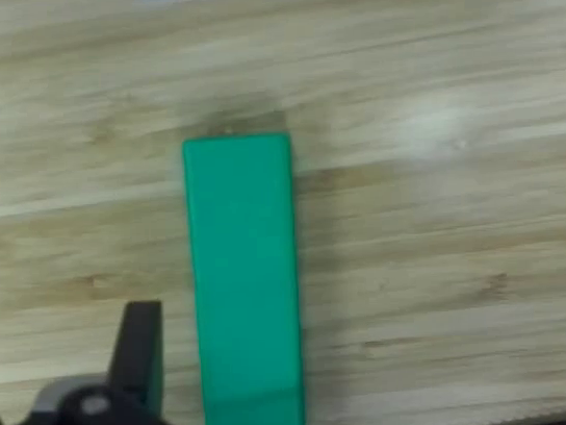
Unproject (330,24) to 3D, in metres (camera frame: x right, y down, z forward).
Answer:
(0.013, -0.051, 0.212)

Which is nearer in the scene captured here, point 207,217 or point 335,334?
point 207,217

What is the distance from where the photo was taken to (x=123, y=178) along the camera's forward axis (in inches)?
8.66

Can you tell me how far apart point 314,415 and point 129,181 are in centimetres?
8.9

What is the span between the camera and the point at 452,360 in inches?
8.91

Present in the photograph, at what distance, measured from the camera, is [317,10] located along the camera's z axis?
0.693 ft

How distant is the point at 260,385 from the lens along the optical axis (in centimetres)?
21.0

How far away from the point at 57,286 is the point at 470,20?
0.140 meters

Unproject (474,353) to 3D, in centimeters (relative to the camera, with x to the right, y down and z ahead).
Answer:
(5.6, 4.1, 22.6)

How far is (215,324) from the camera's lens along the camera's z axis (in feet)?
0.679

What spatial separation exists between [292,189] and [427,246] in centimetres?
4.5

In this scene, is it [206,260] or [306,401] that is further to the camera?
[306,401]

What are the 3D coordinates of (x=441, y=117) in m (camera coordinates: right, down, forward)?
(0.043, -0.026, 0.215)

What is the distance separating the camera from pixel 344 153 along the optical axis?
0.217 metres

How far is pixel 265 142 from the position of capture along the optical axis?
198 millimetres

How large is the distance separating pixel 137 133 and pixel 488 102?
98 millimetres

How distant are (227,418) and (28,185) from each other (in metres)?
0.089

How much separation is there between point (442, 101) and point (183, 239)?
3.25 inches

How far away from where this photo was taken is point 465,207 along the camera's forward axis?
219mm

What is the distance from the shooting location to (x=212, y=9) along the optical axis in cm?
21.2
